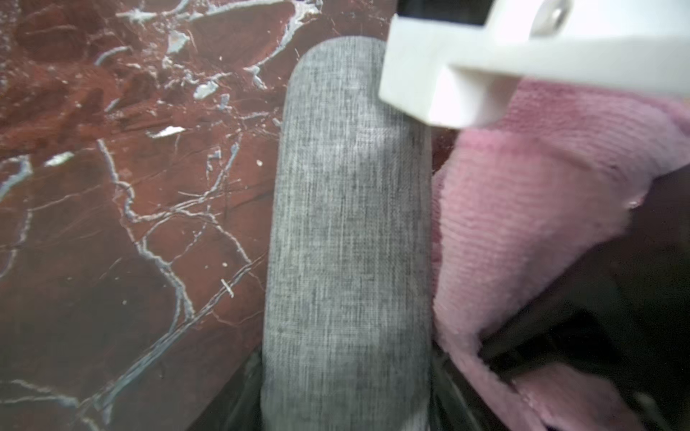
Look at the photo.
which way in the cam pic up or down so the jaws face the grey eyeglass case near <347, 242>
Answer in a sentence. Pointing the TCP at the grey eyeglass case near <347, 242> means moving it in the image up.
Given the gripper's current pointing direction, how far ahead of the fingertips is the grey eyeglass case near <347, 242>? Answer in a sentence. The approach-axis offset between the TCP and the grey eyeglass case near <347, 242> is 0.4 inches.
